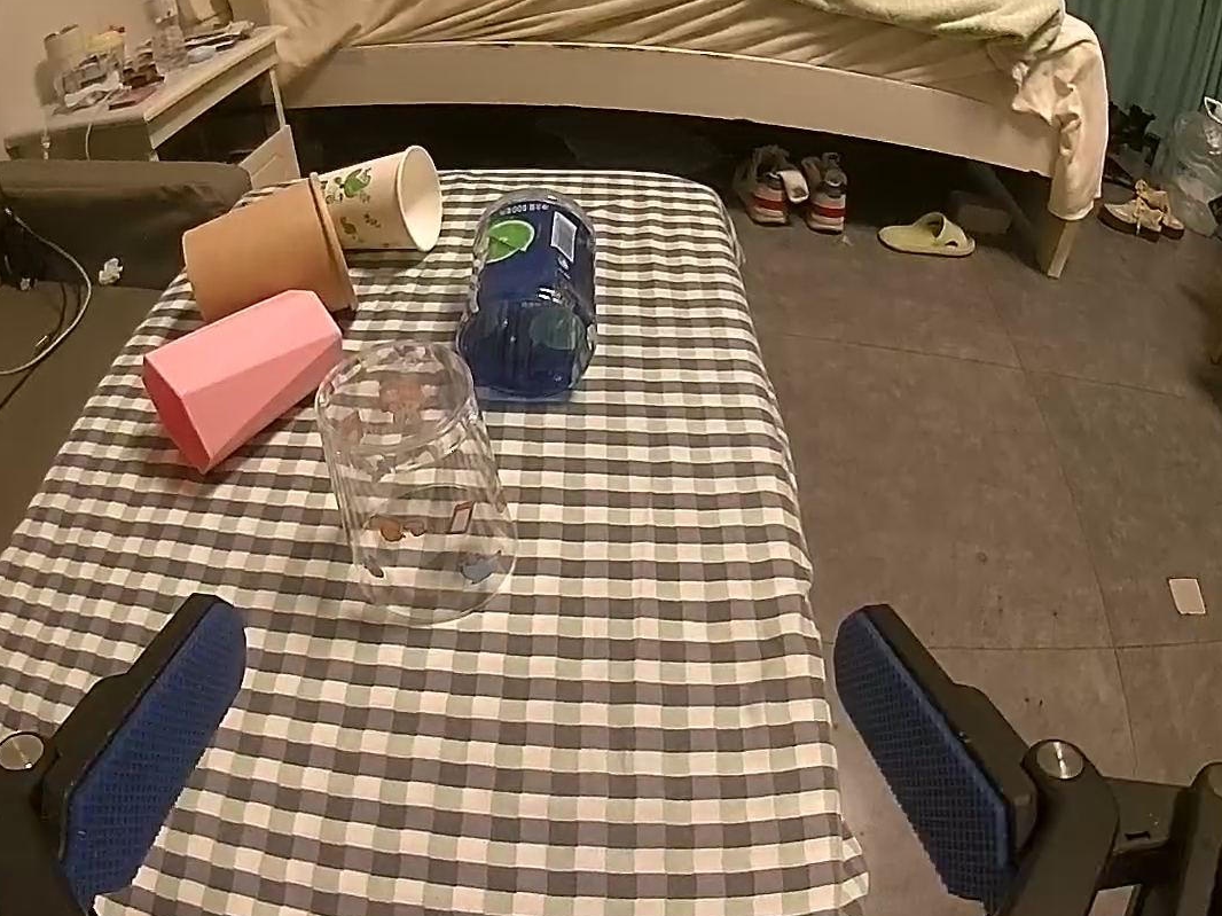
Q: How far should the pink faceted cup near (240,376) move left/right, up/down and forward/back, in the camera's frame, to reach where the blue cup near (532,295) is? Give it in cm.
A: right: 13.7 cm / up: 3.8 cm / forward: 1.7 cm
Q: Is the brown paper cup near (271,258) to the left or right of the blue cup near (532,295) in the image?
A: left
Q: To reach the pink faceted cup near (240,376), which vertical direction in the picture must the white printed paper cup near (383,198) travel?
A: down
